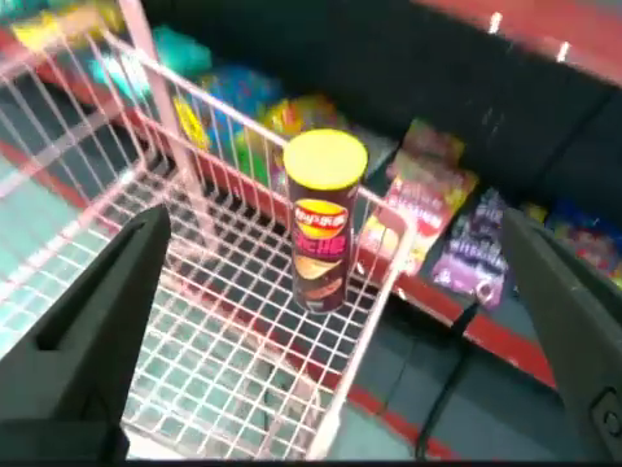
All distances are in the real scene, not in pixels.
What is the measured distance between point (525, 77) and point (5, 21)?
1.075 m

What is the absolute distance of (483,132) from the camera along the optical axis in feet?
2.469

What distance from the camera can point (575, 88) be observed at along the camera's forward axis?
0.636m

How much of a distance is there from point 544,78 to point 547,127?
0.084 meters

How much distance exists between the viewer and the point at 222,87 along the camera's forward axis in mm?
844

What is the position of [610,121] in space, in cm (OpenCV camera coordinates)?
(45.7, -17.0, 63.7)

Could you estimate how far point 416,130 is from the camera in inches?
31.90

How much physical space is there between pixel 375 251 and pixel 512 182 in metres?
0.327

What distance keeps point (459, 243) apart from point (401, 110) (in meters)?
0.287

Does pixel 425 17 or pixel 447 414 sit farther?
pixel 447 414

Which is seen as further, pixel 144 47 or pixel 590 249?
pixel 590 249

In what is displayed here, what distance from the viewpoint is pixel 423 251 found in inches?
26.24

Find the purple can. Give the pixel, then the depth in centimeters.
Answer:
(323,221), 36.9 centimeters

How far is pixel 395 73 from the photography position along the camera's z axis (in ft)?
2.511

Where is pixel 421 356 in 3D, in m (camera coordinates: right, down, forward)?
(0.263, 0.290, 0.978)

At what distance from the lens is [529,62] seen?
64.6 centimetres

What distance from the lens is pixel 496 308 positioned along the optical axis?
636 millimetres

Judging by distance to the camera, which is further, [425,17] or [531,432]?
[531,432]
